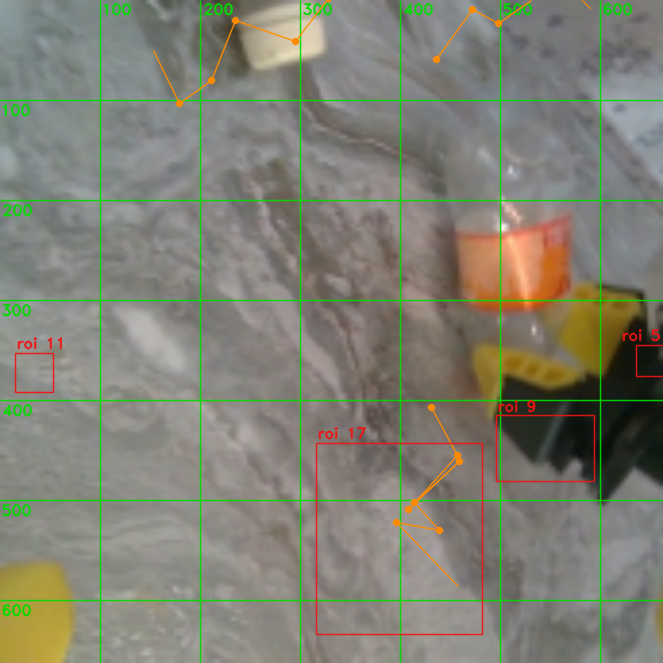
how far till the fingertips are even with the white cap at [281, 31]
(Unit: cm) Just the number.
18.9

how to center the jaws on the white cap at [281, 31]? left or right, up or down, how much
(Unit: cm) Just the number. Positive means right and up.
[-3.1, +8.9]

